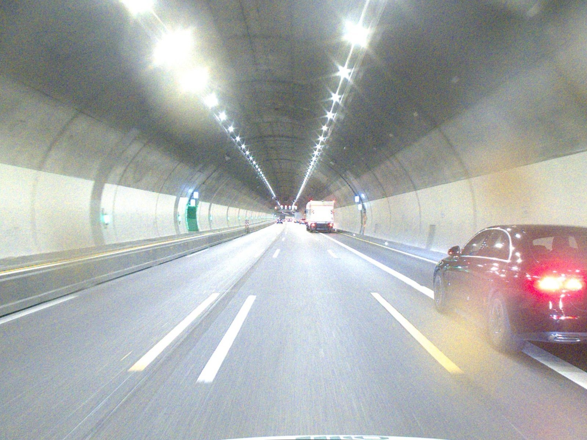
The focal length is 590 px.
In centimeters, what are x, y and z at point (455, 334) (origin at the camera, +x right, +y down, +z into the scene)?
(220, 148, 800)

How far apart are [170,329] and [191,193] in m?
47.4

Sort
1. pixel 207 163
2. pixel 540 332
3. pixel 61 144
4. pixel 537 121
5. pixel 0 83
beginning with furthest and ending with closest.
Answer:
pixel 207 163 → pixel 61 144 → pixel 0 83 → pixel 537 121 → pixel 540 332

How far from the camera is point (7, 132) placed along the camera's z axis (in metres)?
19.3

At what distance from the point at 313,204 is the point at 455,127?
1718 inches

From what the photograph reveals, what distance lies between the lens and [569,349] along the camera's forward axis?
5442 mm

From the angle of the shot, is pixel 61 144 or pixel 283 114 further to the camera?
pixel 283 114

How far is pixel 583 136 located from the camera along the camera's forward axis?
13.3m

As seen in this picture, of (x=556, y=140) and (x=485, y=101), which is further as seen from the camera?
(x=485, y=101)

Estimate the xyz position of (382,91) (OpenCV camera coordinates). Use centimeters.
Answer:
(368, -509, 2437)

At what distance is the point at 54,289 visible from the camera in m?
11.2

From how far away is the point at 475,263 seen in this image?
323 inches

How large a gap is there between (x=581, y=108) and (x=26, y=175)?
60.2ft

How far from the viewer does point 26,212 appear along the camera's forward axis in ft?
72.2

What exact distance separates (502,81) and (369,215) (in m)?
39.3

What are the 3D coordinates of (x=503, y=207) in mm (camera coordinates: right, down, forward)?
(7013, -390, 19577)

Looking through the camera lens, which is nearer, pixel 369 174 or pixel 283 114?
pixel 283 114

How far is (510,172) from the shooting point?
18355mm

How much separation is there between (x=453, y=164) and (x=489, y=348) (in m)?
17.6

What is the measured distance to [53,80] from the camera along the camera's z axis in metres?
19.3

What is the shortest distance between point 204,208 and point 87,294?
53680mm

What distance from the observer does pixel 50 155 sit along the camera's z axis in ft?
75.3

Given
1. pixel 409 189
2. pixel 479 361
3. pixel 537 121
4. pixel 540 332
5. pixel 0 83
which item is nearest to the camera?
pixel 540 332
